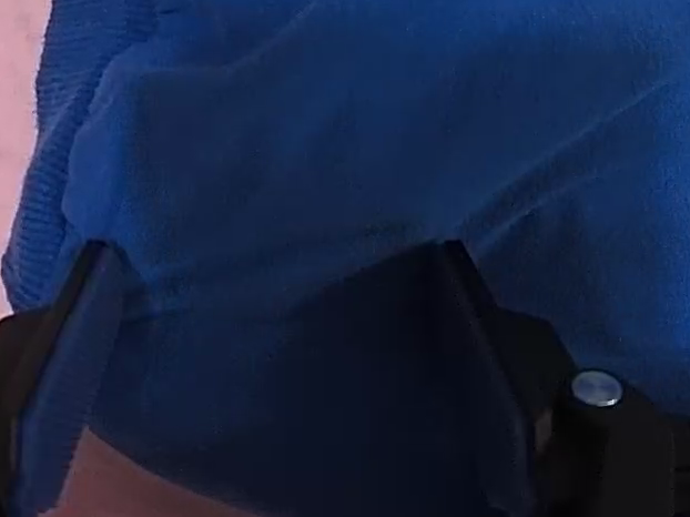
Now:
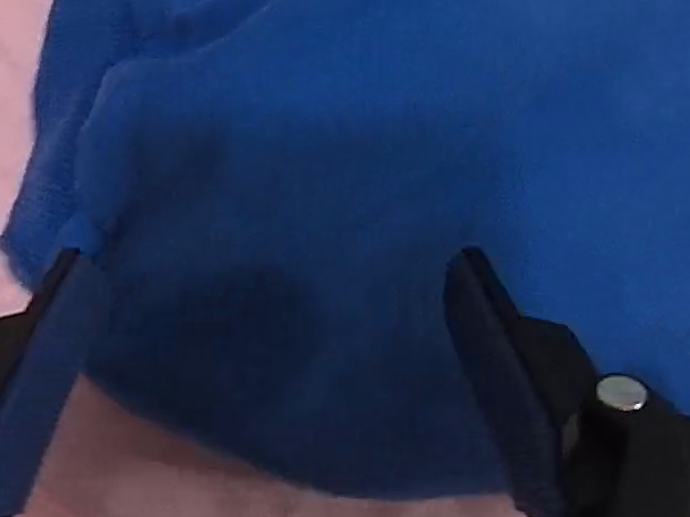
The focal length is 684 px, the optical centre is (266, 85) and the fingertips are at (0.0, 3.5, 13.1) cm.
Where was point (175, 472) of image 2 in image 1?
out of view
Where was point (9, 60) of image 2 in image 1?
[30, 33]
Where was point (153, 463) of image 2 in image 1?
out of view
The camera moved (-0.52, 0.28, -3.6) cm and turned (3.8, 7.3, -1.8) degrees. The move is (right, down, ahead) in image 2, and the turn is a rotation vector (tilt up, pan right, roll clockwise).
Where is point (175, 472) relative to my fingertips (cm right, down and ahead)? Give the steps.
In image 1: out of view, so can't triangulate
Depth by eye ≈ 13.6 cm
Right of the camera ≈ -2.0 cm
Down from the camera ≈ 8.7 cm
From the fingertips = (right, down, depth) - fingertips = (-2.0, 8.7, 13.6) - (0.0, 3.5, 13.1) = (-2.0, 5.2, 0.5) cm
Between the fingers? no
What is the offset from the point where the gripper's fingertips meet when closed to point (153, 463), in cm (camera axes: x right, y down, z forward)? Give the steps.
In image 1: out of view, so can't triangulate
Depth by eye ≈ 13.8 cm
Right of the camera ≈ -2.6 cm
Down from the camera ≈ 8.7 cm
From the fingertips = (right, down, depth) - fingertips = (-2.6, 8.7, 13.8) - (0.0, 3.5, 13.1) = (-2.6, 5.2, 0.7) cm
Between the fingers? no
